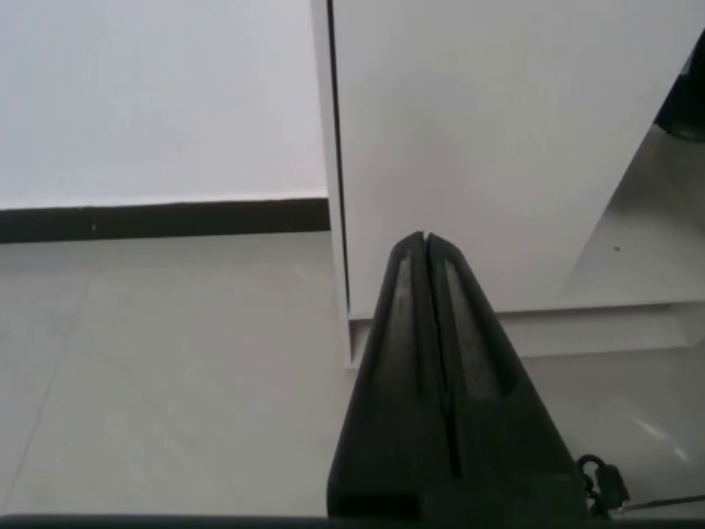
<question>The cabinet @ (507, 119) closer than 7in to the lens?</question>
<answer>no</answer>
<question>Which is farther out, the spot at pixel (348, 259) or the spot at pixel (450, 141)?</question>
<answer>spot at pixel (348, 259)</answer>
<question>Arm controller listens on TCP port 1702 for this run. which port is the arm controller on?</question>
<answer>The arm controller is on TCP port 1702.</answer>
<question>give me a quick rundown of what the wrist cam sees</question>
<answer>A closed black gripper points at a white cabinet-like unit with an open space on its right side. To the left there's a white wall with a dark baseboard above a light tiled floor. A black cable with a small connector or clip lies on the floor at the lower right.</answer>
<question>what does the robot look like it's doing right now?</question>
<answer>No clear task is visible; the gripper is closed and not visibly holding anything.</answer>
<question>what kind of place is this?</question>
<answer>indoor room with a pale tiled floor</answer>
